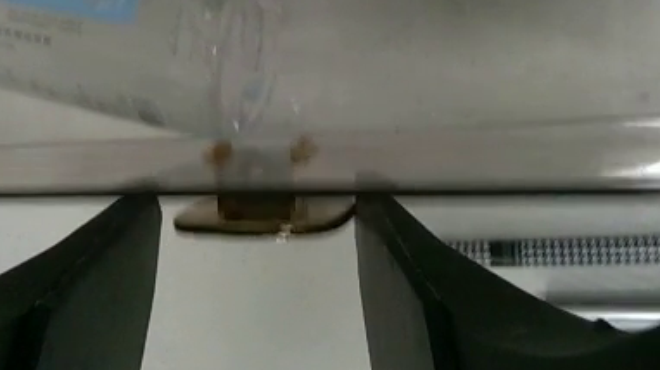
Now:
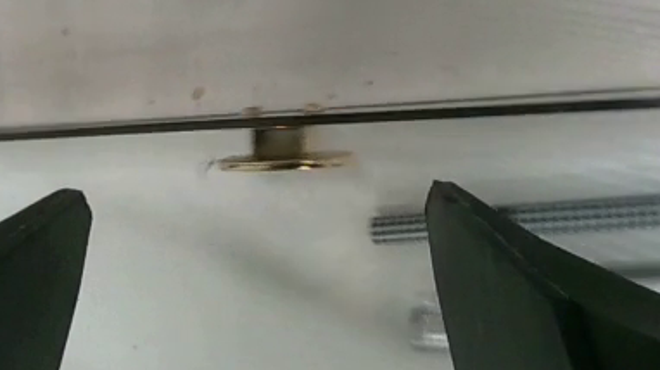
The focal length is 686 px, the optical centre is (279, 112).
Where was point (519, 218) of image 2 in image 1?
[526, 252]
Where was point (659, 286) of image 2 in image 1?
[642, 312]
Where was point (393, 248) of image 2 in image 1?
hidden
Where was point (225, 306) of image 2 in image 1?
[256, 317]
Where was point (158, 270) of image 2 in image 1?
[192, 283]
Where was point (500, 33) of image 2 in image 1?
[515, 90]
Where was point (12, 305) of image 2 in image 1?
on the gripper
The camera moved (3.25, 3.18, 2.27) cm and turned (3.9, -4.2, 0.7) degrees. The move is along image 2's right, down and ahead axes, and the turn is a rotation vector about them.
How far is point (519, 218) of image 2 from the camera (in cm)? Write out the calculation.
In image 1: (526, 252)
Lens distortion: small
With the camera's turn undone = (526, 252) rotated by (-3.9, 4.2, -0.7) degrees = (591, 303)
Shift in y = 303 - 218 = 85 px
Pixels from centre = 303 - 112 = 191 px
Depth = (focal length * move down - pixels from centre * move ahead) / shift = (686 * 3.18 - 191 * 2.27) / 85 = (2181.48 - 433.57) / 85 = 1747.91 / 85 = 20.6 cm
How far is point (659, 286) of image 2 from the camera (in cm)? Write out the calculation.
In image 1: (642, 312)
Lens distortion: small
With the camera's turn undone = (642, 312) rotated by (-3.9, 4.2, -0.7) degrees = (721, 369)
Shift in y = 369 - 286 = 83 px
Pixels from centre = 369 - 112 = 257 px
Depth = (focal length * move down - pixels from centre * move ahead) / shift = (686 * 3.18 - 257 * 2.27) / 83 = (2181.48 - 583.39) / 83 = 1598.09 / 83 = 19.3 cm
